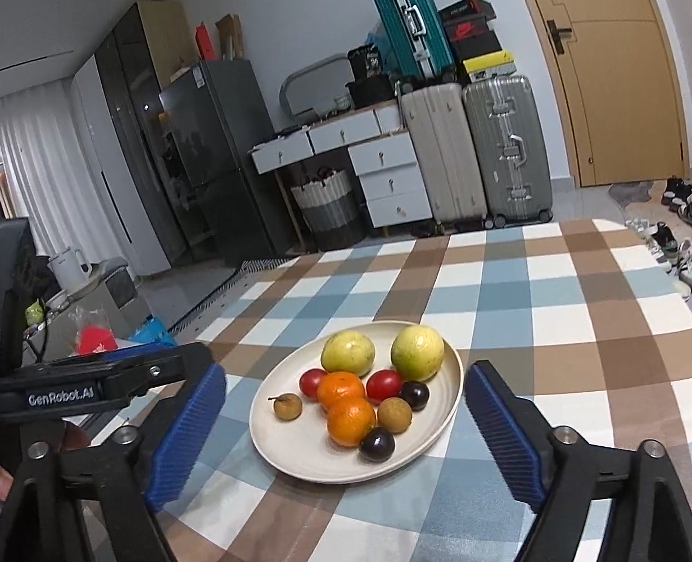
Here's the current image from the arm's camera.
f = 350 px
Q1. For my depth test, please say which of the cream plate at (306,454) and point (140,102) is the farther object.
(A) the cream plate at (306,454)
(B) point (140,102)
A1. B

Q2. Of point (500,86) and point (196,222), which has the smaller depth?
(A) point (196,222)
(B) point (500,86)
A2. B

Q3. Compute the depth of point (262,13) in camera coordinates.
(A) 9.8 feet
(B) 6.2 feet
A3. B

Q4. Determine whether point (519,392) is located at a distance greater than 0.35 feet from the camera.
(A) No
(B) Yes
A4. B

